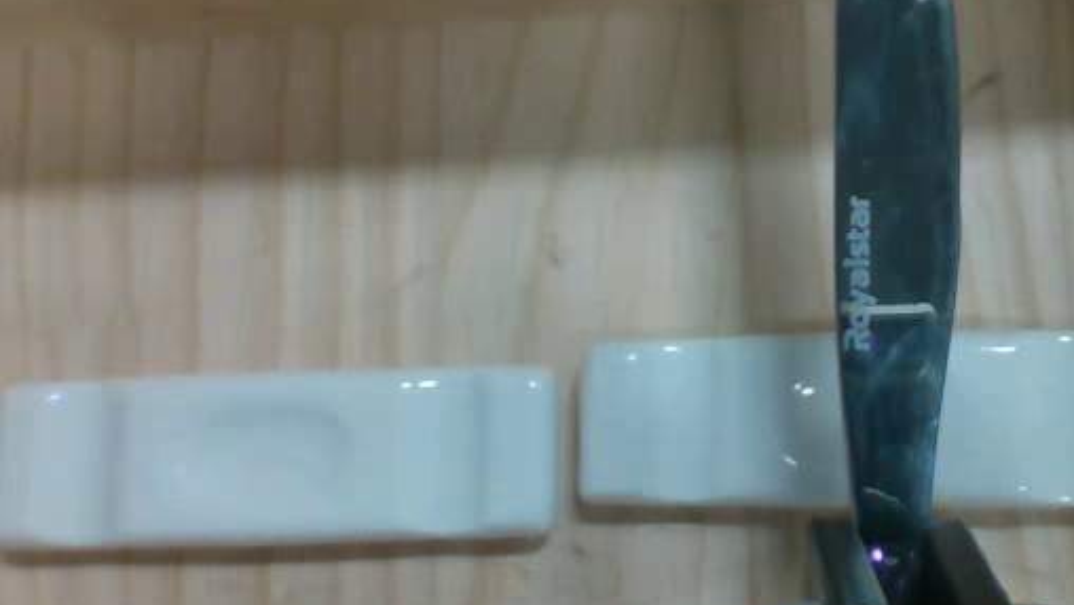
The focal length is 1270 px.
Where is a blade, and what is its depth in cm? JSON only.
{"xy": [893, 210], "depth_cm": 17.9}
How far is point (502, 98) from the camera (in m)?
0.276
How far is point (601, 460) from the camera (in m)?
0.250
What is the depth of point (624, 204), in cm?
26.8
